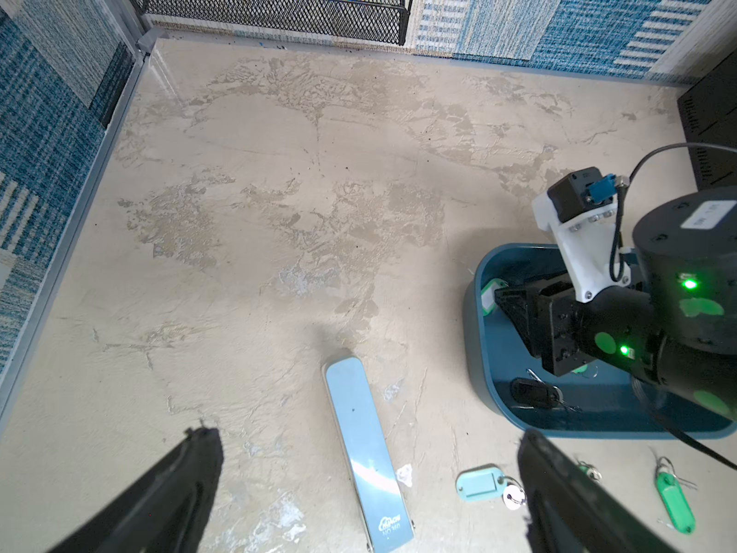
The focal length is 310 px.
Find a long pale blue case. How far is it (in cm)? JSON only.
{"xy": [388, 523], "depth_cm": 23.3}
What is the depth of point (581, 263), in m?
0.232
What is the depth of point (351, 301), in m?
0.345
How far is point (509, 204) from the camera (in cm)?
40.4
